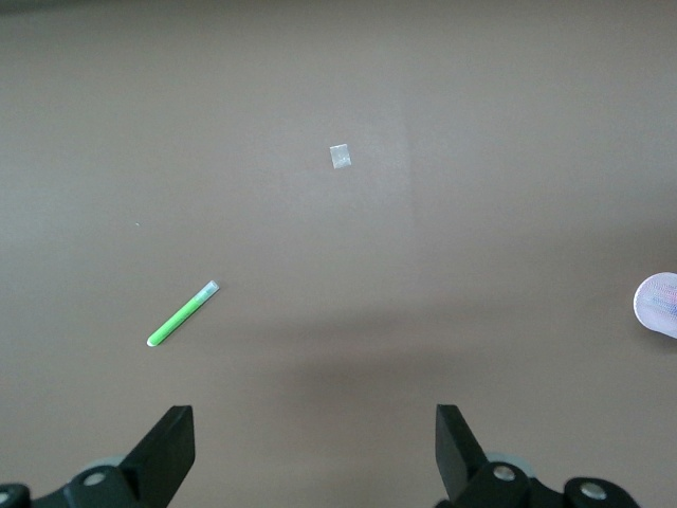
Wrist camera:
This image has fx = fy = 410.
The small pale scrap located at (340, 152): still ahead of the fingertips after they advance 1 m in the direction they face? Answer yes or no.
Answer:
No
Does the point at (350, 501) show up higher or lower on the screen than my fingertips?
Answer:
Lower
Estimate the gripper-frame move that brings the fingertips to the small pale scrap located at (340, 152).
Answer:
Right 0.007 m; up 0.171 m; forward 0.413 m
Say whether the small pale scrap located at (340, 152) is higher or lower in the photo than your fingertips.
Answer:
Higher
